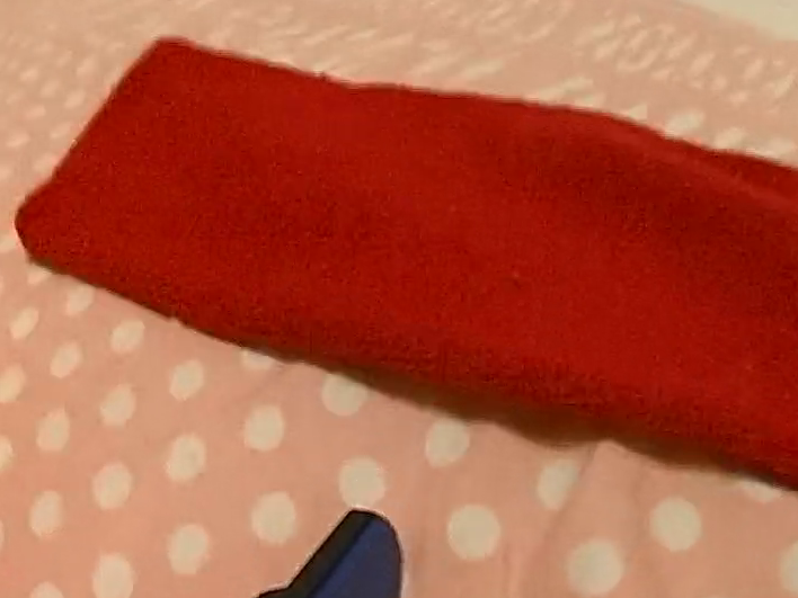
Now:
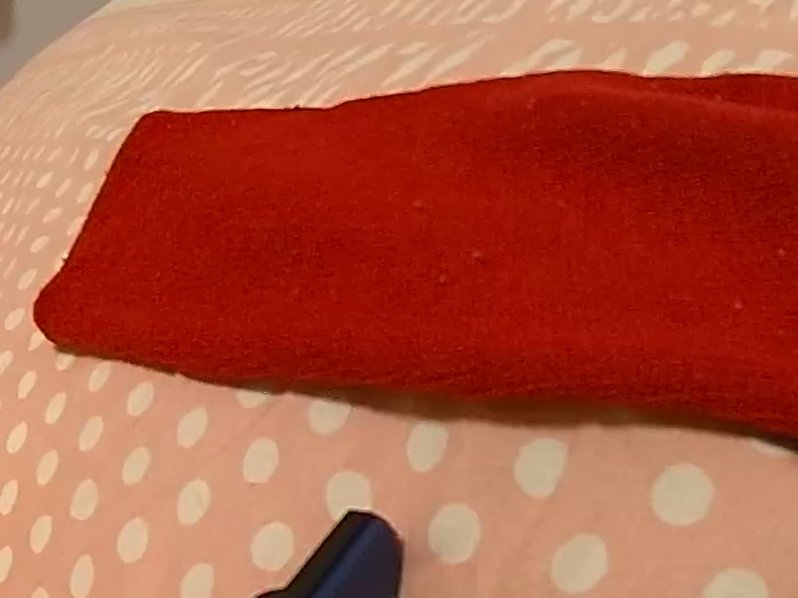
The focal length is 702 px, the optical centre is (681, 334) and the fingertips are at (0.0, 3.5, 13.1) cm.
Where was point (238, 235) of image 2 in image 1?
[251, 191]
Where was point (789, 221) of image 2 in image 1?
[793, 301]
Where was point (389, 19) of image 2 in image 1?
[413, 8]
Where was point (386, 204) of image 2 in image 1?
[411, 198]
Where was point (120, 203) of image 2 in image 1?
[122, 125]
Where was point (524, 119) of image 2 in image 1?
[556, 151]
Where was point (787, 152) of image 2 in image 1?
[795, 240]
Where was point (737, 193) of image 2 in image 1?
[751, 267]
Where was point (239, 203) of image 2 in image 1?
[253, 158]
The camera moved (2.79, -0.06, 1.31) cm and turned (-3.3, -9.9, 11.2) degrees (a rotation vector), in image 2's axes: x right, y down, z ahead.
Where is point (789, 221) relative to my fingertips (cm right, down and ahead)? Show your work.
In image 1: (793, 301)
Lens distortion: small
Without the rotation = (793, 301) rotated by (3.3, 9.9, -11.2) degrees = (909, 224)
Disparity in x = 909 - 789 = 120 px
Pixels from centre = 909 - 681 = 228 px
Depth = (focal length · move right - pixels from centre · move ahead) / disparity = (702 · 2.79 - 228 · 1.31) / 120 = (1958.58 - 298.68) / 120 = 1659.9 / 120 = 13.8 cm
Right of the camera = (x - centre x) · depth / focal length = (789 - 681) · 13.8 / 702 = 2.1 cm
Down from the camera = (y - centre y) · depth / focal length = (221 - 334) · 13.8 / 702 = -2.2 cm
From the fingertips = (right, down, depth) - fingertips = (2.1, -2.2, 13.8) - (0.0, 3.5, 13.1) = (2.1, -5.7, 0.7) cm
If I closed now, would that point be between the fingertips? no
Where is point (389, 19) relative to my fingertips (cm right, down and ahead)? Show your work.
In image 1: (413, 8)
Lens distortion: noticeable, but triangulation still works here
Without the rotation = (413, 8) rotated by (3.3, 9.9, -11.2) degrees = (480, 23)
Disparity in x = 480 - 389 = 91 px
Pixels from centre = 480 - 681 = -201 px
Depth = (focal length · move right - pixels from centre · move ahead) / disparity = (702 · 2.79 - (-201) · 1.31) / 91 = (1958.58 - (-263.31)) / 91 = 2221.89 / 91 = 24.4 cm
Right of the camera ≈ -11.8 cm
Down from the camera ≈ -12.7 cm
From the fingertips = (right, down, depth) - fingertips = (-11.8, -12.7, 24.4) - (0.0, 3.5, 13.1) = (-11.8, -16.2, 11.3) cm
If I closed now, would that point be between the fingertips? no
